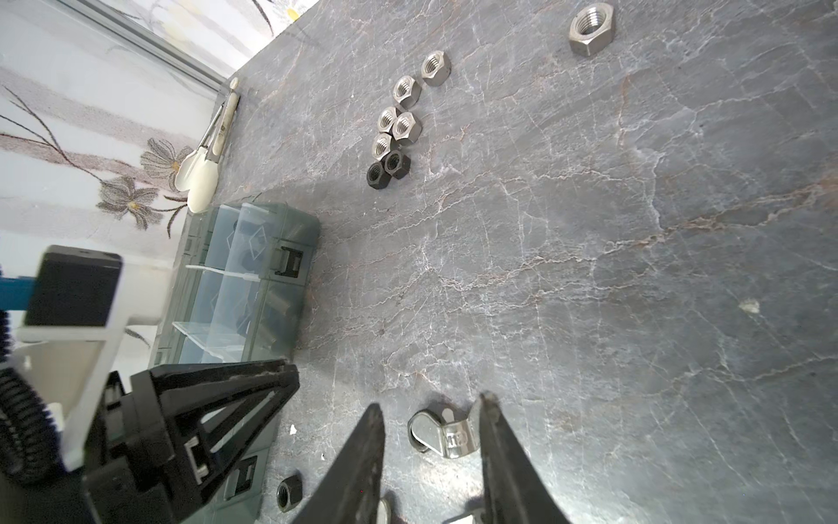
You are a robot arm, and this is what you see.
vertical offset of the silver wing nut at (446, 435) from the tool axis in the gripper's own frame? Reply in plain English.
In the end effector frame, the vertical misalignment between the approach axis and the silver wing nut at (446, 435) is 3.3 in down.

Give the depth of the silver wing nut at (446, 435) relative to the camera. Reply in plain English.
The distance between the lens and the silver wing nut at (446, 435) is 7.0 in.

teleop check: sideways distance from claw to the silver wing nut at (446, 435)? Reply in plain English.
The lateral offset of the silver wing nut at (446, 435) from the gripper fingertips is 0.5 in to the right.

